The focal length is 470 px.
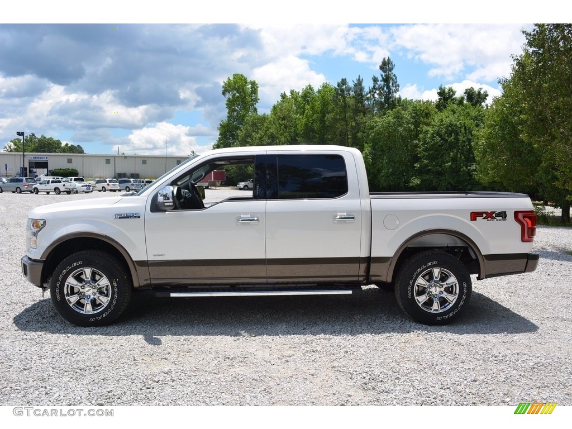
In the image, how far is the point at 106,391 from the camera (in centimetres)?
395

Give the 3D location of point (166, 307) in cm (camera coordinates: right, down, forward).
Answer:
(-166, 129, 654)

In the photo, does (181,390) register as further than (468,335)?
No

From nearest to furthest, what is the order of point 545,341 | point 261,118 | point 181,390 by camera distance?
1. point 181,390
2. point 545,341
3. point 261,118

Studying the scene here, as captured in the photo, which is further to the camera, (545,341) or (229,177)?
(229,177)

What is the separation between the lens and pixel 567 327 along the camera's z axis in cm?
576

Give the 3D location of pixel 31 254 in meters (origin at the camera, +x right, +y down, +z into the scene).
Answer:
(-3.07, 0.49, 5.69)

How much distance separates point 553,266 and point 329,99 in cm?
4803

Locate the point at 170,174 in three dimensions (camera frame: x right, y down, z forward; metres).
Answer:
(-1.41, -0.49, 5.73)

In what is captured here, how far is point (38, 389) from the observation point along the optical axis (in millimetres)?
4000

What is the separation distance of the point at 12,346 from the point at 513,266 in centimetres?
578

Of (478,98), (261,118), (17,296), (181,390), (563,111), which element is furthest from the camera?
(261,118)

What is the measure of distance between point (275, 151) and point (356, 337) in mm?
2381

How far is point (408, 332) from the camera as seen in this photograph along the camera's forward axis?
5426mm

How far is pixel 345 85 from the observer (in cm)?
5178

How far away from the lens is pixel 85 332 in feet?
17.9

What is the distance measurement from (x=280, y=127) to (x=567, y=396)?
64.7 metres

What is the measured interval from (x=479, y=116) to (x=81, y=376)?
41.8 metres

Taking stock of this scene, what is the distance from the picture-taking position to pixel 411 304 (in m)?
5.61

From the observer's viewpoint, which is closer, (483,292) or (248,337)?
(248,337)

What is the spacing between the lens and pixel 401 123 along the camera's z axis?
46688 millimetres

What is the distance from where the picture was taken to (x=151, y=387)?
401 centimetres

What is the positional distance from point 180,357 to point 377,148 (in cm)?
4592
